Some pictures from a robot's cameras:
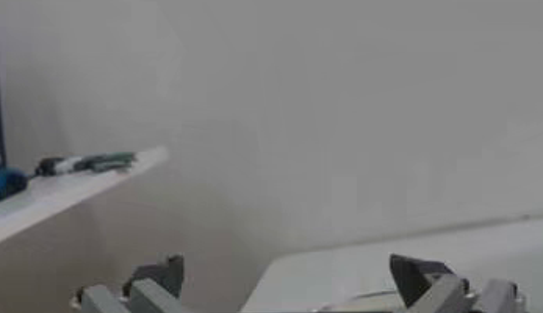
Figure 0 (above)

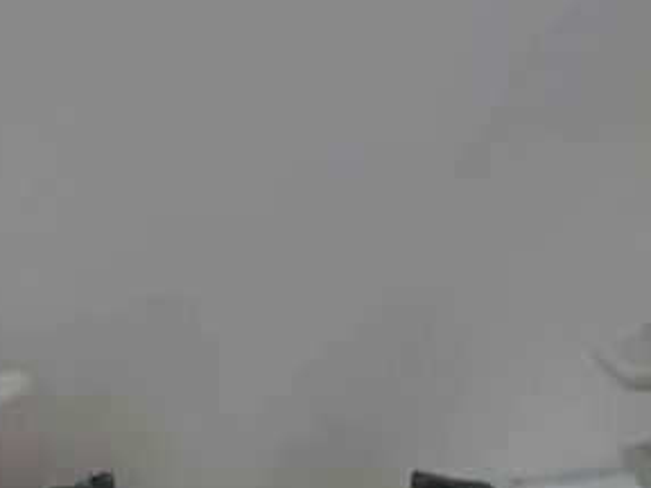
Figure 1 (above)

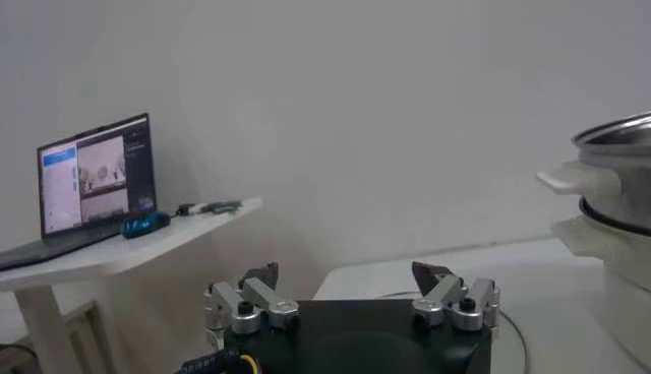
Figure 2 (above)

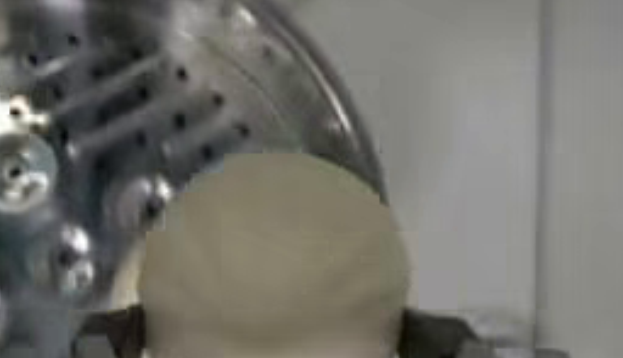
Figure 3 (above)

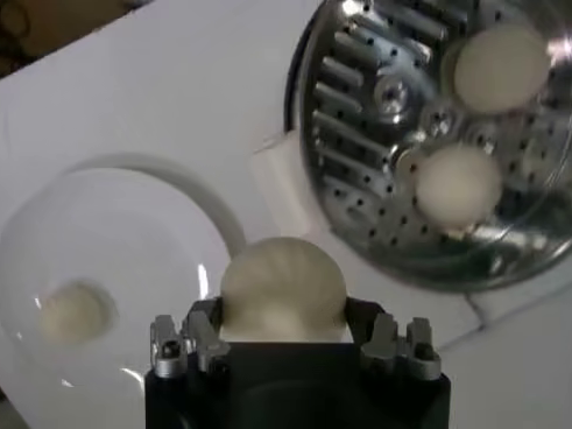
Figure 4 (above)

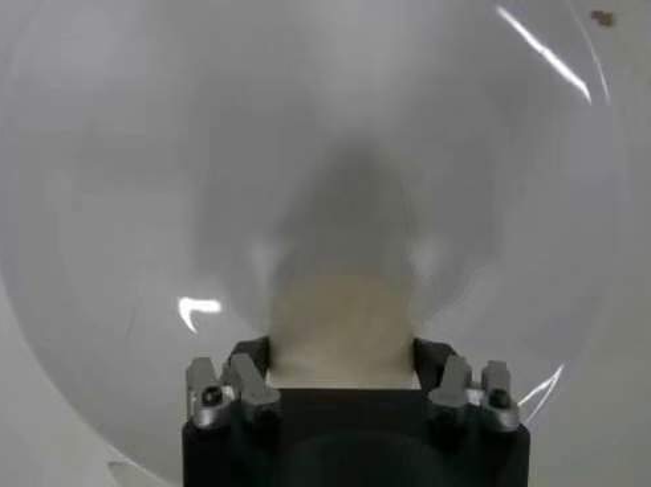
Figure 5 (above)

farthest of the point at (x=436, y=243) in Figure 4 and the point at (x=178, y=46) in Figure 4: The point at (x=178, y=46) in Figure 4.
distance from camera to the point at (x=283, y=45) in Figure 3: 38.7 cm.
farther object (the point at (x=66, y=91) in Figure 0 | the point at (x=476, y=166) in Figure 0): The point at (x=66, y=91) in Figure 0.
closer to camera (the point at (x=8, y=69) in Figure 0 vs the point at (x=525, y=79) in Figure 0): The point at (x=525, y=79) in Figure 0.
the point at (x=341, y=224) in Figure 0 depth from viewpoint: 74.3 cm.
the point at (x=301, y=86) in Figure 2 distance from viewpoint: 70.3 cm.
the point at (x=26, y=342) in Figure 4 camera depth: 50.6 cm.
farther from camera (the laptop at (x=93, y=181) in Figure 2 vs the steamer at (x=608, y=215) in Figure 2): The laptop.
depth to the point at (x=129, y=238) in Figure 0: 81.8 cm.
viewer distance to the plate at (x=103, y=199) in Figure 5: 22.1 cm.
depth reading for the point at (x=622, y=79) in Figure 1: 70.1 cm.
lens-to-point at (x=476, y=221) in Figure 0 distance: 70.0 cm.
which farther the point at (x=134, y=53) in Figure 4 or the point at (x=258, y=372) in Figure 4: The point at (x=134, y=53) in Figure 4.
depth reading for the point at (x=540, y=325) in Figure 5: 25.4 cm.
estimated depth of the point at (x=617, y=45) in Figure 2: 55.8 cm.
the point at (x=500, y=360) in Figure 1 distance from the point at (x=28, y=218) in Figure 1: 48.6 cm.
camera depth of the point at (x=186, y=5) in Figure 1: 71.6 cm.
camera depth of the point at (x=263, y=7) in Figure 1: 71.3 cm.
